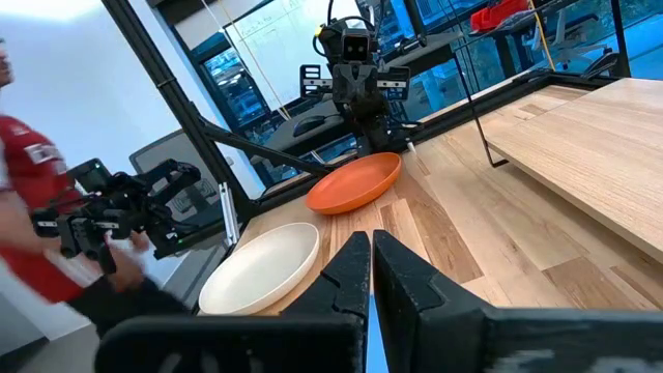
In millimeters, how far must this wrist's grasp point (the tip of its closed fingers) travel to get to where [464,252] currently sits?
293

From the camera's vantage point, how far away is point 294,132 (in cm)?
119.4

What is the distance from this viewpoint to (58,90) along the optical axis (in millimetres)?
2367

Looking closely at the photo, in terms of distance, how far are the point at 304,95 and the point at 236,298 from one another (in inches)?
13.72

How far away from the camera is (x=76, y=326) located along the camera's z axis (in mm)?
2894

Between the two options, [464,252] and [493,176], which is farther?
[493,176]

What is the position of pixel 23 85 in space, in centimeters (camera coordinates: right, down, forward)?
(-214.6, -69.1, 226.3)

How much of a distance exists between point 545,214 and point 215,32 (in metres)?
3.699

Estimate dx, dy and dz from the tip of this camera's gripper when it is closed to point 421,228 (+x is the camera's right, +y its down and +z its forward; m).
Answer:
(0.098, 0.036, 0.338)

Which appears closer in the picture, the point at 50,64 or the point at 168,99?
the point at 168,99

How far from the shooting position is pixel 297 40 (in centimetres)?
320.9

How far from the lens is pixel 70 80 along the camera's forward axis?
242.6 centimetres

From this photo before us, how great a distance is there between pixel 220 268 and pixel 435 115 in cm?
60.7

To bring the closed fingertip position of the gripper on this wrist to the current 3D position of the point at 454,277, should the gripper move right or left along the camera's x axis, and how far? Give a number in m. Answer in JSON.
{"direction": "right", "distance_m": 0.106}

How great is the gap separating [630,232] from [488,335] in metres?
0.281

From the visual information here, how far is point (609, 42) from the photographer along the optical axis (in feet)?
9.866

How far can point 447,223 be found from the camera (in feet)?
1.412

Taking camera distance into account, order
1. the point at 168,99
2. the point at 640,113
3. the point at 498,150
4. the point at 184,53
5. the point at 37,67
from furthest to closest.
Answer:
the point at 184,53 > the point at 37,67 > the point at 168,99 > the point at 498,150 > the point at 640,113

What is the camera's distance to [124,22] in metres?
0.657

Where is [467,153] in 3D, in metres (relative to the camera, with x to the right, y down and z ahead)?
(0.222, -0.058, 0.581)

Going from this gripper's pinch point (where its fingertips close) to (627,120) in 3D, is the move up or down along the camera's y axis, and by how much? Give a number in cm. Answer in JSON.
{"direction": "up", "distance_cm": 9.0}

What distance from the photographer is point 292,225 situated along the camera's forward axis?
58.0 cm

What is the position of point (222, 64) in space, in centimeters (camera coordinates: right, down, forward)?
(-120.9, -126.5, 345.8)

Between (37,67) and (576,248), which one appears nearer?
(576,248)

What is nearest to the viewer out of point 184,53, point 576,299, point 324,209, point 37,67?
point 576,299

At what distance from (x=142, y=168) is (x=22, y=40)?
1145 mm

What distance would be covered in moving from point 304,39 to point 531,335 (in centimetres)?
348.4
